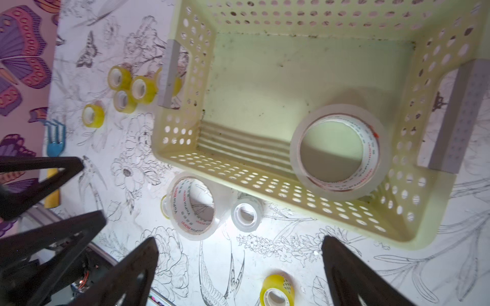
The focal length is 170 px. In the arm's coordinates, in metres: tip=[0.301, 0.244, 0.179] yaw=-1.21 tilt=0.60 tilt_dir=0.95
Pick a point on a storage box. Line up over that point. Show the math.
Storage box: at (265, 183)
Going straight down, the gripper lands at: (271, 205)
Error right in the image ≈ -0.014 m
Error up in the image ≈ 0.016 m
Image right, in the arm's axes = (cos(yaw), sin(yaw)) = (cos(-1.21), sin(-1.21)) = (0.353, -0.936)
Image up, in the arm's axes = (-sin(yaw), cos(yaw)) = (0.936, 0.353)
Move = error right × image right + error up × image up = -0.014 × (0.353, -0.936) + 0.016 × (0.936, 0.353) = (0.010, 0.019) m
Target = tip + move = (0.301, 0.244) + (0.010, 0.019) = (0.311, 0.263) m
Length of the move = √(0.010² + 0.019²) = 0.021 m
Lined up to begin with (within 0.02 m)? 0.021 ≥ 0.02, so no
